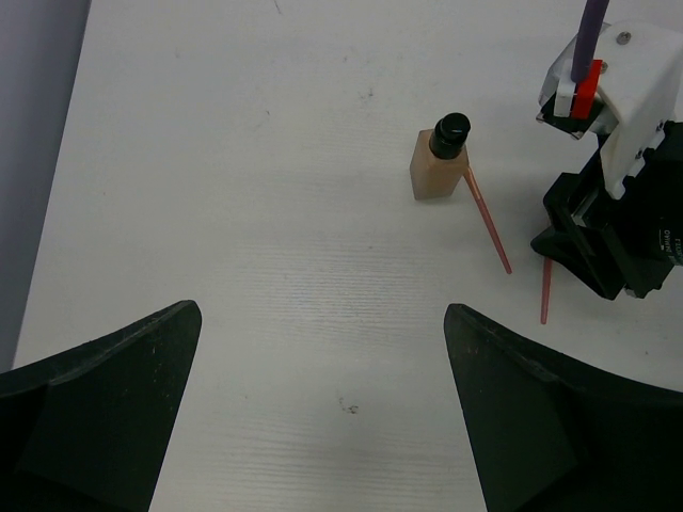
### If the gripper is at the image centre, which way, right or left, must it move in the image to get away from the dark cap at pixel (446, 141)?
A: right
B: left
B: left

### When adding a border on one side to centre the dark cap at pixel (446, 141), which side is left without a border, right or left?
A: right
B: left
B: left

